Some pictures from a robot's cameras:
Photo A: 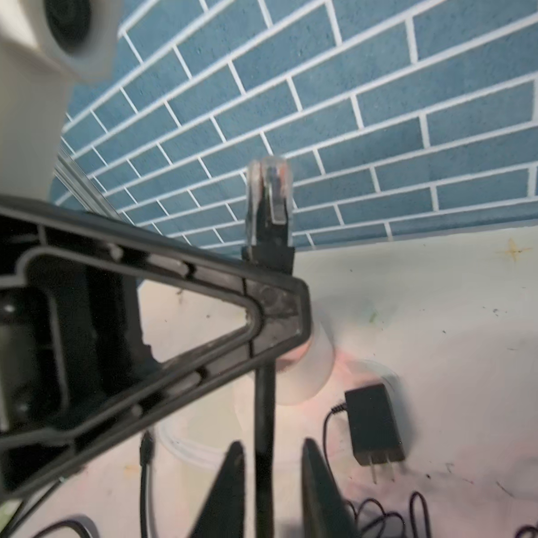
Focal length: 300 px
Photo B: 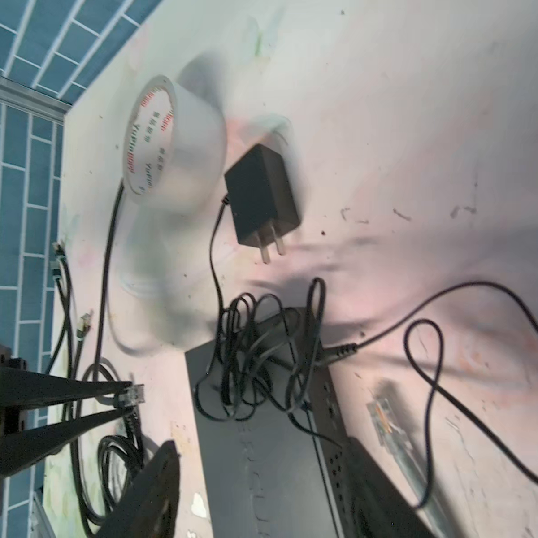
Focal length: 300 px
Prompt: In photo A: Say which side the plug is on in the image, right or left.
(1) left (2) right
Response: (2) right

